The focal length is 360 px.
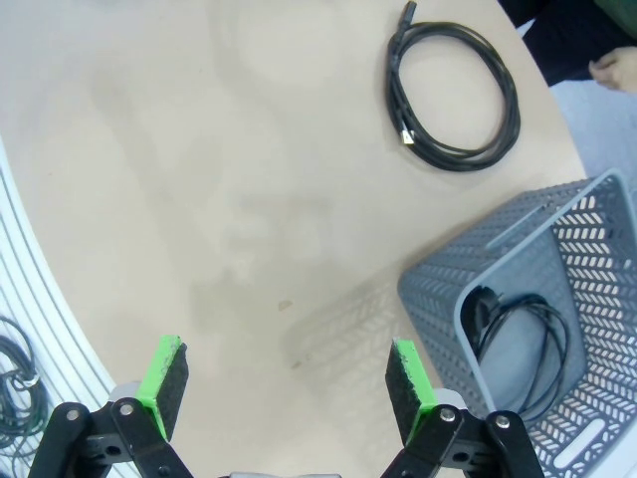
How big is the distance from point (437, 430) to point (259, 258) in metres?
0.25

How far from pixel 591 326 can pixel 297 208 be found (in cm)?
38.6

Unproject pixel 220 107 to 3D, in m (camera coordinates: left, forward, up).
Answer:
(0.089, 0.304, 0.127)

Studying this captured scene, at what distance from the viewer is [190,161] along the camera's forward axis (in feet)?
0.99

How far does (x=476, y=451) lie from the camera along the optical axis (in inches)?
3.15

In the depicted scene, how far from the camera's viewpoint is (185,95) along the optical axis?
0.30m

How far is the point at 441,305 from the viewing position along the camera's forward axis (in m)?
0.24

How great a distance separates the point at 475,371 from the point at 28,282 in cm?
56.8

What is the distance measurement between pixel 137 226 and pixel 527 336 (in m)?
0.43

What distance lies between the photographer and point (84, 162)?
28.6 centimetres

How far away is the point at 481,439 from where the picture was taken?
80mm

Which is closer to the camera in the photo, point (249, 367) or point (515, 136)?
point (249, 367)

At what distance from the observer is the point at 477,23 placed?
0.34m

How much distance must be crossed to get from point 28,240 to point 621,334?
791 millimetres

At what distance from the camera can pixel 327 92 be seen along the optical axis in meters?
0.32

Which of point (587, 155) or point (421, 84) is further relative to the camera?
point (587, 155)

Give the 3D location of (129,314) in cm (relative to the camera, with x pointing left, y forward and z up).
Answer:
(17.5, 30.1, -6.3)

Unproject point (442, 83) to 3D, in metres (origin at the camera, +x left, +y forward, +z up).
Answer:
(-0.129, 0.335, 0.170)

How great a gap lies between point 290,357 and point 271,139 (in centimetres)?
19.9

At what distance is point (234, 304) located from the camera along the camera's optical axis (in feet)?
1.04
